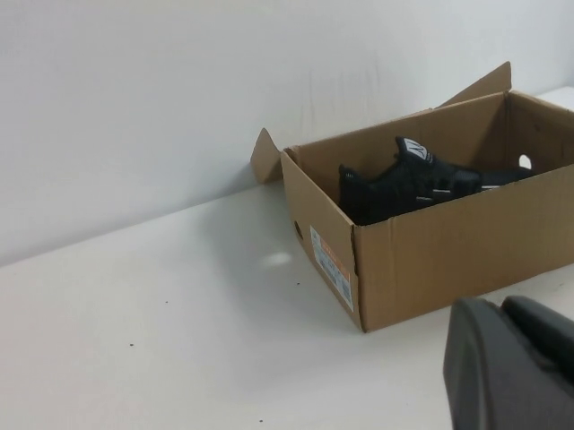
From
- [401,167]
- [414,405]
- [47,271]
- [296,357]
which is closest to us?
[414,405]

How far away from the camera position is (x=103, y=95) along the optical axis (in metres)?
0.71

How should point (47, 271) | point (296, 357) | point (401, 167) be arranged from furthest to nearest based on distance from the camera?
point (47, 271)
point (401, 167)
point (296, 357)

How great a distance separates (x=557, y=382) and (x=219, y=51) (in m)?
0.72

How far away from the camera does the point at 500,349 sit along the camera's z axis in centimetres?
8.5

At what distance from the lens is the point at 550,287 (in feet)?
1.84

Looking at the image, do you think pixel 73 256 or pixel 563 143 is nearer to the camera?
pixel 563 143

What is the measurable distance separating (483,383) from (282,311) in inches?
20.42

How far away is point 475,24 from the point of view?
34.66 inches

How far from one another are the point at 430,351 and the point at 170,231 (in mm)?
413

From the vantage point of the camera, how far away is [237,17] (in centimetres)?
72.4

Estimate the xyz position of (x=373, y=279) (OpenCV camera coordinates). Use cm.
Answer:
(8.3, 4.8, 50.5)

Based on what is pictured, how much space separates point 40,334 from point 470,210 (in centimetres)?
47.6

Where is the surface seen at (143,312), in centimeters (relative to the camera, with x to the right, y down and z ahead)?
(-16.0, 9.7, 62.3)

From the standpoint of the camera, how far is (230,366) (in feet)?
1.73

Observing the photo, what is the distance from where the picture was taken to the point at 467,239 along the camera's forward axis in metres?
0.52

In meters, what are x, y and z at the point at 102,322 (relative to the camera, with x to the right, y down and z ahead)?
(-0.204, 0.108, 0.616)

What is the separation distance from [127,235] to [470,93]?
532 millimetres

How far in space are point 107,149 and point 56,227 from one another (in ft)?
0.45

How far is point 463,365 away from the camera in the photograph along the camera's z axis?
8.9 centimetres

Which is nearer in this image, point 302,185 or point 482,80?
point 302,185

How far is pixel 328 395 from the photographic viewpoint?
0.48 m
